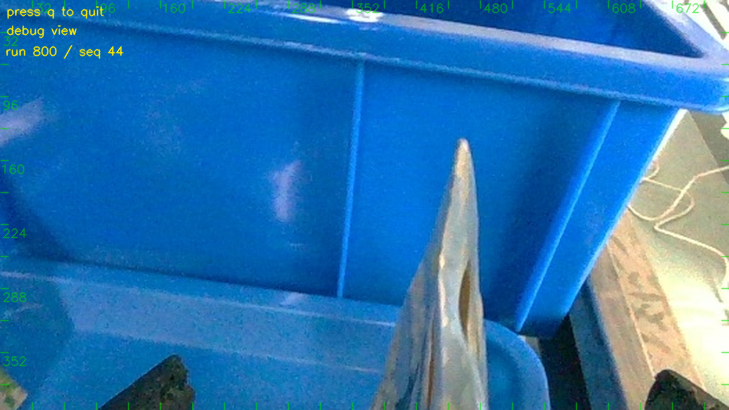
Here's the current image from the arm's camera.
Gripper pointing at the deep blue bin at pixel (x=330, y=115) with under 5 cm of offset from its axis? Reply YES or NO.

YES

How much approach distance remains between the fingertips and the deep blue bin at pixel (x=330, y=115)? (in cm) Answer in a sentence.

Along the gripper's pointing direction, the deep blue bin at pixel (x=330, y=115) lies ahead of the fingertips by 14.5 cm.

